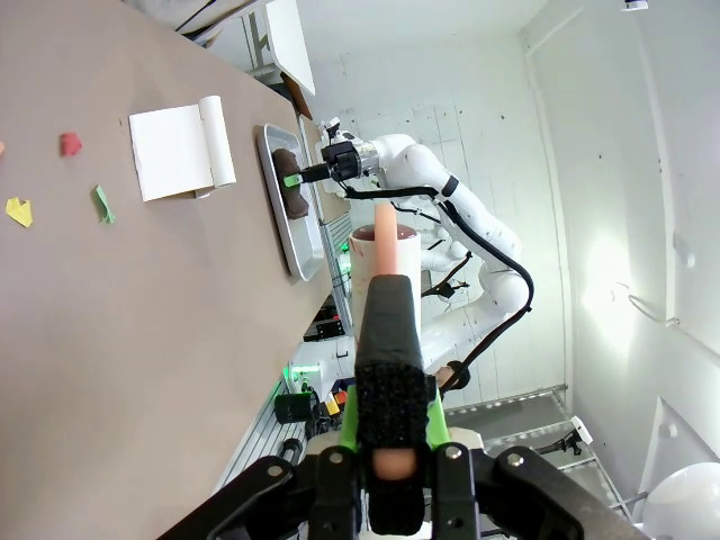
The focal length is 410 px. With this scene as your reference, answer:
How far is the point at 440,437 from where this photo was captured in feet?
0.352

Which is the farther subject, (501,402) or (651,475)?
(501,402)

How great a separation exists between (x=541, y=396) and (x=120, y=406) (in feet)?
15.098

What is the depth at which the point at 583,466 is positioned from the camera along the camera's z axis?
286.9 centimetres

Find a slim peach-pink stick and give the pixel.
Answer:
(385, 231)

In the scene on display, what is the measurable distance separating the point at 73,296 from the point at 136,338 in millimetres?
89

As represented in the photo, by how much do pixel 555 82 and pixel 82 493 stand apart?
389.3 cm

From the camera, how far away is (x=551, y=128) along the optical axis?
336.3cm

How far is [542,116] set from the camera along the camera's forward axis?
136.83 inches

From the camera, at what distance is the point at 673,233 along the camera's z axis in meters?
1.956

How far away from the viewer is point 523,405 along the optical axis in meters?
4.082

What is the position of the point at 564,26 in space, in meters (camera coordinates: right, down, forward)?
(1.632, -1.997, 2.551)

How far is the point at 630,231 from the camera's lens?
2453 mm

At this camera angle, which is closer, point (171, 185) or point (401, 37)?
point (171, 185)

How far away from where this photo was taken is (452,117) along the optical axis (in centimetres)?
366.9

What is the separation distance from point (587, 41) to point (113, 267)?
126.81 inches

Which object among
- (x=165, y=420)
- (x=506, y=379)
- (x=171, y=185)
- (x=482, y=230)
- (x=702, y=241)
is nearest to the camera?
(x=165, y=420)

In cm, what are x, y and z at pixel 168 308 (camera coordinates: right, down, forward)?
(-21.4, 3.7, 42.2)
